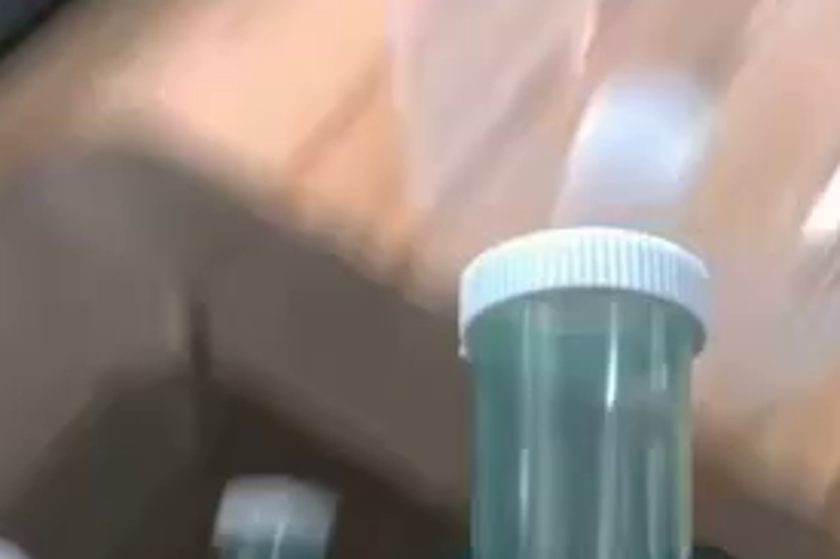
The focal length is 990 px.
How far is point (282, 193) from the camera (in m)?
0.30
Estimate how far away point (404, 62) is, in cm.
33.2
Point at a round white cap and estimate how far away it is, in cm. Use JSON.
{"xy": [270, 505], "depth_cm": 25.8}
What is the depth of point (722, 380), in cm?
29.2
